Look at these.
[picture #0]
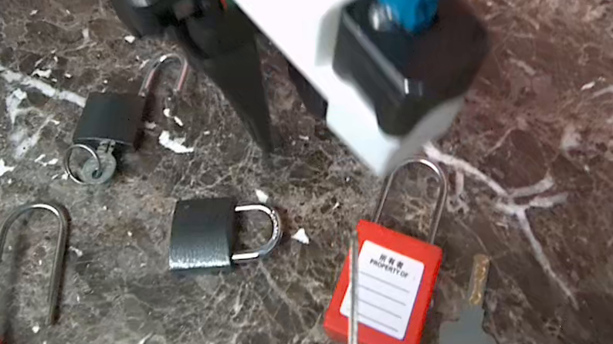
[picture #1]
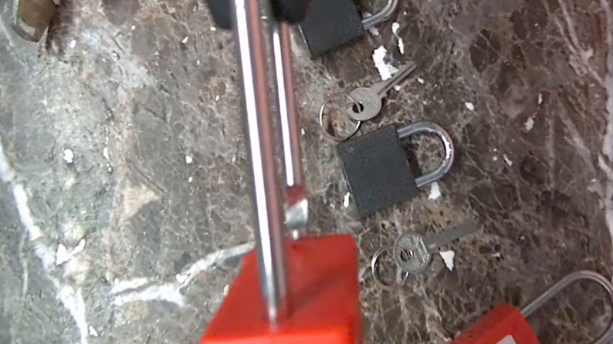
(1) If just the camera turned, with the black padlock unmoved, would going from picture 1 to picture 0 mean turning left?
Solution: no
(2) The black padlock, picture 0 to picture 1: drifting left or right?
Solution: right
